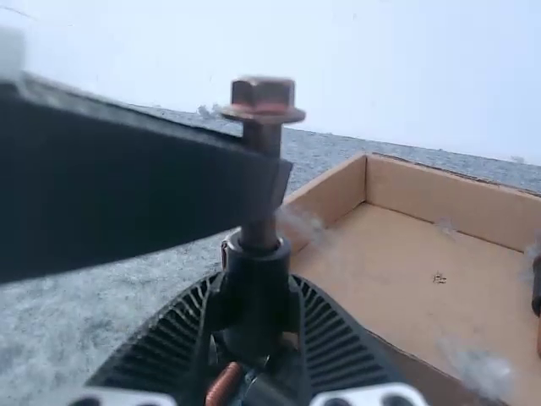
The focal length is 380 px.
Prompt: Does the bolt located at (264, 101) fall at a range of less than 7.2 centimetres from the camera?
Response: No

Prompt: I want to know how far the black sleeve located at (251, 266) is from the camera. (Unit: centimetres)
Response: ~10.9 centimetres

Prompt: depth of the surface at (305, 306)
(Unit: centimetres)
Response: ~10.8 centimetres

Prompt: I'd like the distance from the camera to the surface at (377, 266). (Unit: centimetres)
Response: ~23.8 centimetres

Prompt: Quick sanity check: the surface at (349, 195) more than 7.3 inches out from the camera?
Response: Yes

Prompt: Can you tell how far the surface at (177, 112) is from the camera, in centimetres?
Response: ~52.5 centimetres

